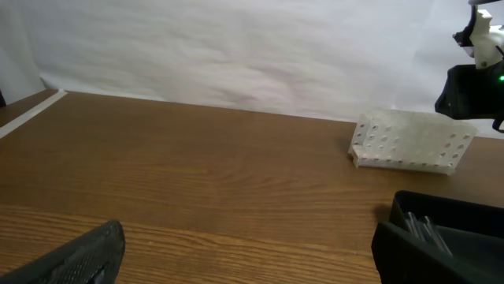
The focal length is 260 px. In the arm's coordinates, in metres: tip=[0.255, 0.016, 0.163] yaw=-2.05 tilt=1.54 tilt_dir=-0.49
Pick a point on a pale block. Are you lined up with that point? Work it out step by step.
Pale block: at (411, 142)
Spot straight below the gripper: below the picture
Gap right in the picture ≈ 0.274 m
Gap up in the picture ≈ 0.331 m
Picture right, in the arm's axes = (cos(yaw), sin(yaw)) = (cos(-2.05), sin(-2.05)) = (-0.461, -0.887)
Picture up, in the arm's axes = (-sin(yaw), cos(yaw)) = (0.887, -0.461)
Move = gap right × picture right + gap up × picture up = 0.274 × (-0.461, -0.887) + 0.331 × (0.887, -0.461) = (0.167, -0.396) m
New position = tip + move = (0.255, 0.016) + (0.167, -0.396) = (0.422, -0.380) m
Distance to move = √(0.167² + (-0.396)²) = 0.430 m
Lined up (within 0.02 m)? 0.430 ≥ 0.02, so no
